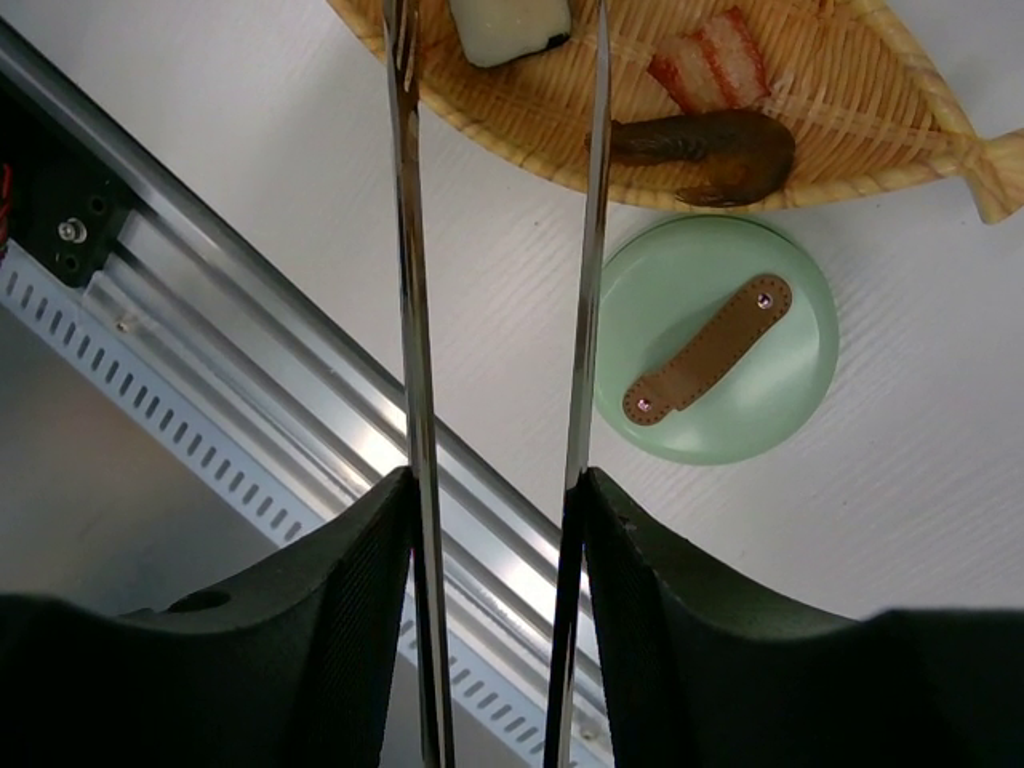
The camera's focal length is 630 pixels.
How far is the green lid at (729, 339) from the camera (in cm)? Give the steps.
Actual span ≈ 9.5 cm
Endpoints: (599, 335), (837, 344)
Span in the image = sqrt((837 - 599)^2 + (344 - 335)^2) = 238 px
Depth = focal length * actual span / span in the image = 630 * 9.5 / 238 = 25.1 cm
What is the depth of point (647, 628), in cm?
7.7
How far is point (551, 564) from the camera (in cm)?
33.5
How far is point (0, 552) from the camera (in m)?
0.442
